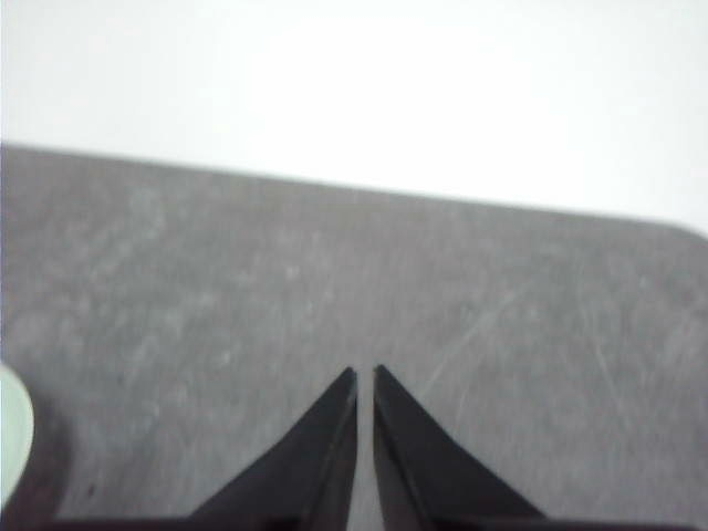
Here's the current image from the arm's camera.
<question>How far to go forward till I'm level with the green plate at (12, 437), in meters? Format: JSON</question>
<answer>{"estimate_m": 0.103}</answer>
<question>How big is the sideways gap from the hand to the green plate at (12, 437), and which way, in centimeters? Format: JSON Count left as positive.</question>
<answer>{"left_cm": 18.1}</answer>
